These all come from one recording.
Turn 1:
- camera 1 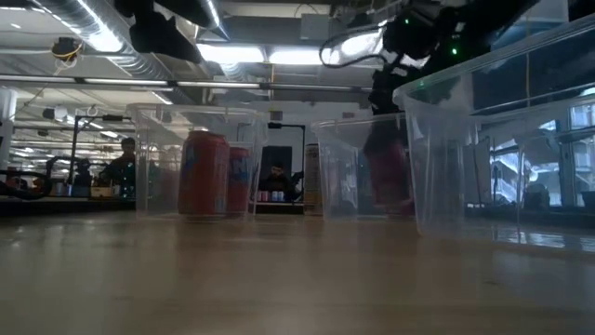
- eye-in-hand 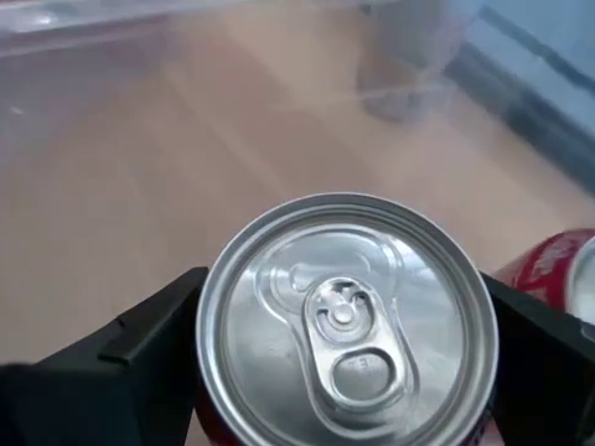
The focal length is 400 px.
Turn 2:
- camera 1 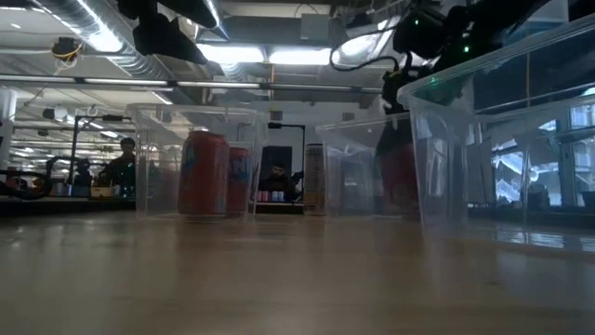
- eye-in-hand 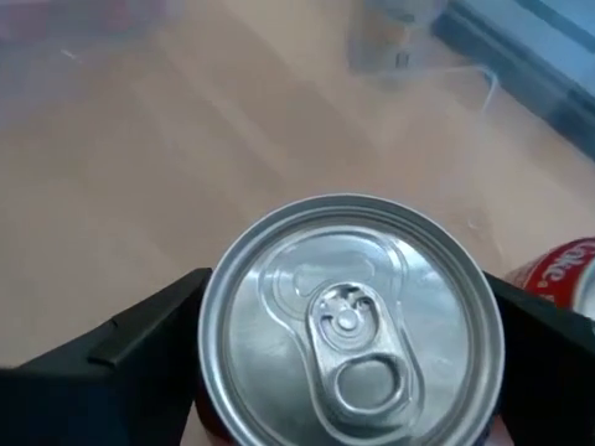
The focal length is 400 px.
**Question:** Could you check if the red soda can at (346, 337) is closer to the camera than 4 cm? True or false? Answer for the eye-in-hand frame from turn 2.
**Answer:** False.

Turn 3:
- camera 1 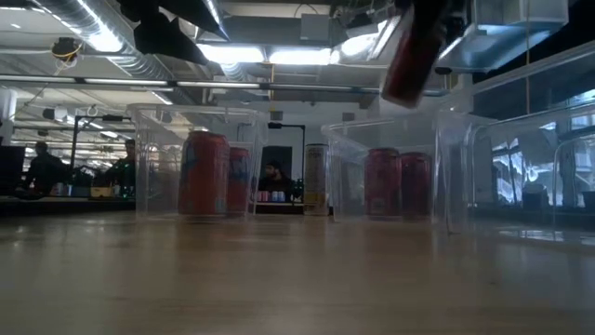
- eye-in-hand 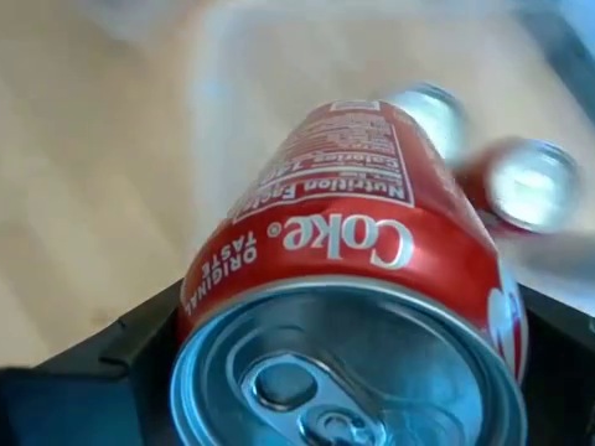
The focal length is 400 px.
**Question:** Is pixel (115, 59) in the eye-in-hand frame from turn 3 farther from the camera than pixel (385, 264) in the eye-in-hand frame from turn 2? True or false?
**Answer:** True.

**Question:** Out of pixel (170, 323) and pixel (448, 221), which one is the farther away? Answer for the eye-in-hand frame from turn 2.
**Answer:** pixel (448, 221)

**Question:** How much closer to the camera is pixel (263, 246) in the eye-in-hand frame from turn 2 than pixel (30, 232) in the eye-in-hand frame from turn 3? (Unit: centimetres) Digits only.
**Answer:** 28.5

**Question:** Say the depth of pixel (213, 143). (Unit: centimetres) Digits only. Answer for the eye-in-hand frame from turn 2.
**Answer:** 25.8

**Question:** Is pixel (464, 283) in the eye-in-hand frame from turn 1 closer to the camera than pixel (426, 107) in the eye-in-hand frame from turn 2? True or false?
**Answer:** True.

